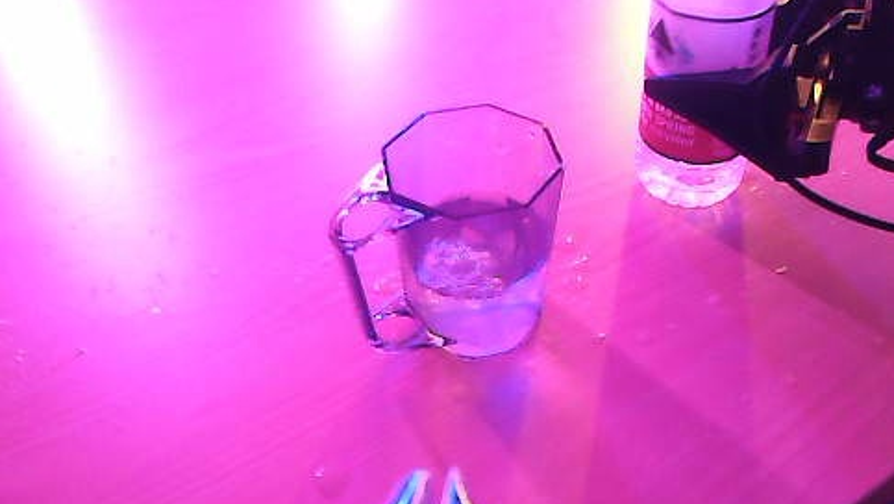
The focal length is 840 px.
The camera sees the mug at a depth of 35.5 centimeters.
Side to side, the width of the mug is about 9.8 centimeters.
